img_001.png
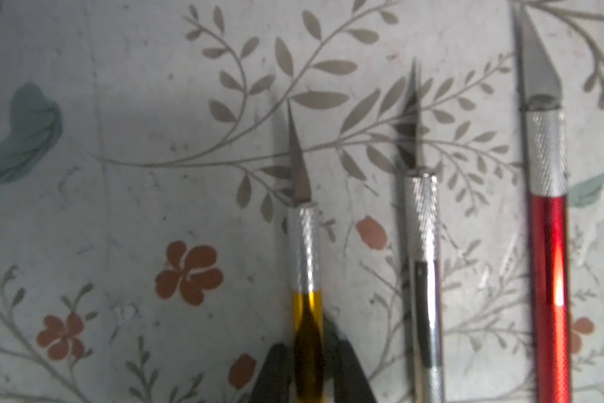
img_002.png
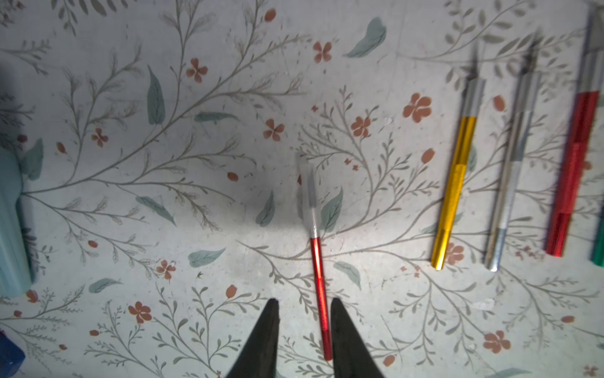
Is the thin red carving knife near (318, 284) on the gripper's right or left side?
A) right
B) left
A) right
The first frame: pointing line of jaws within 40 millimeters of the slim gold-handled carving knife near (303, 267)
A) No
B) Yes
B) Yes
